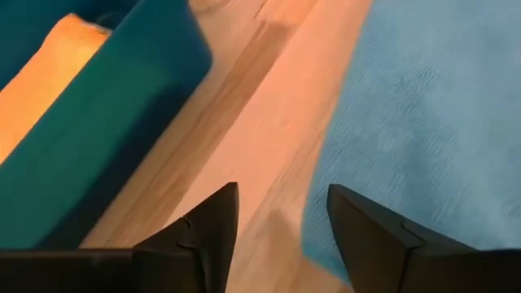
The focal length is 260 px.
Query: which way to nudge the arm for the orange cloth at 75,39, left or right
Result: Left.
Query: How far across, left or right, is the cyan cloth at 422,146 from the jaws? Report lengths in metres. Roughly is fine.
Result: Right 0.07m.
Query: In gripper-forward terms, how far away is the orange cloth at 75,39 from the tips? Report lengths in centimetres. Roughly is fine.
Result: 13cm.
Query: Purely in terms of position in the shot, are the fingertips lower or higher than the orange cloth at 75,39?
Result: Lower.
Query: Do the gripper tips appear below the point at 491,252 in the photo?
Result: No.
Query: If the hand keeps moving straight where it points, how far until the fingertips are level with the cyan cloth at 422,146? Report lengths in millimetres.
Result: 21mm.
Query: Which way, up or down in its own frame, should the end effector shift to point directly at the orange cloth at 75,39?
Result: Up.
